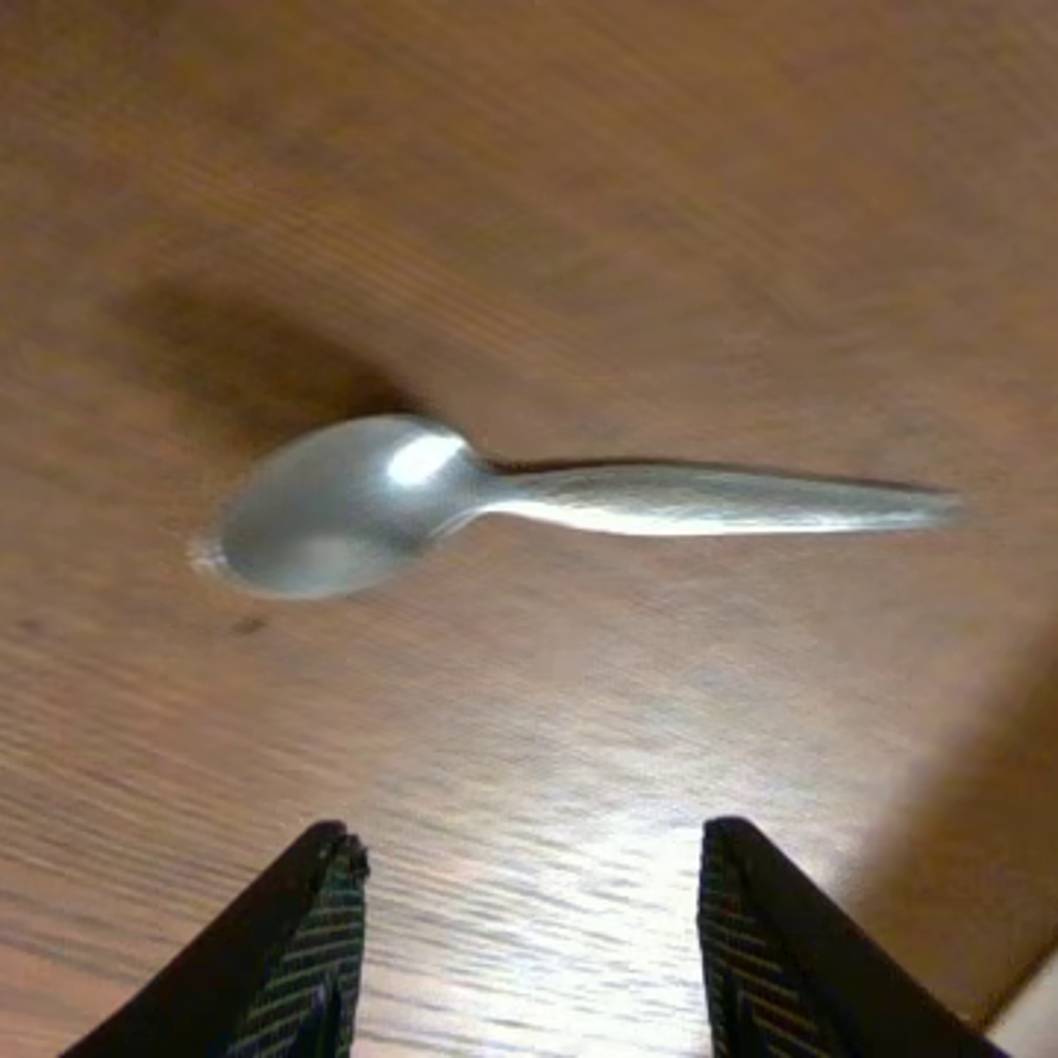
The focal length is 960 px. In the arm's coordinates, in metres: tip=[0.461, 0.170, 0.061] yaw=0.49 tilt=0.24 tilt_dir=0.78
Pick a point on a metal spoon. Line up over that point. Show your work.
Metal spoon: at (374, 486)
Going straight down, the gripper lands at: (433, 571)
Error right in the picture ≈ -0.010 m
Error up in the picture ≈ 0.018 m
Picture right, in the arm's axes = (cos(yaw), sin(yaw)) = (cos(0.49), sin(0.49)) = (0.882, 0.471)
Picture up, in the arm's axes = (-sin(yaw), cos(yaw)) = (-0.471, 0.882)
Move = error right × picture right + error up × picture up = -0.010 × (0.882, 0.471) + 0.018 × (-0.471, 0.882) = (-0.017, 0.011) m
Target = tip + move = (0.461, 0.170) + (-0.017, 0.011) = (0.444, 0.181) m
Distance to move = √((-0.017)² + 0.011²) = 0.02025 m
Lined up already (within 0.02 m)? 0.02025 ≥ 0.02, so no
